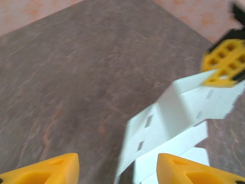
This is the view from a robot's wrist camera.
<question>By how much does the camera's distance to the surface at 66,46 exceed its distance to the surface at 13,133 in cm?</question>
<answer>14.9</answer>
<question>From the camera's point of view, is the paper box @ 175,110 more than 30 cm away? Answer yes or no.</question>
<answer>no</answer>
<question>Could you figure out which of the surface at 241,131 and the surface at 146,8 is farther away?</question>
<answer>surface at 146,8</answer>
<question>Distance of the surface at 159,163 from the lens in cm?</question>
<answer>8.9</answer>
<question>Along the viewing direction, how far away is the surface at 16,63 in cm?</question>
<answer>39.7</answer>
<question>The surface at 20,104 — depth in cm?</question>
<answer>35.0</answer>
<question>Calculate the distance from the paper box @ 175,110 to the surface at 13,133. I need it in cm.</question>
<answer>30.3</answer>
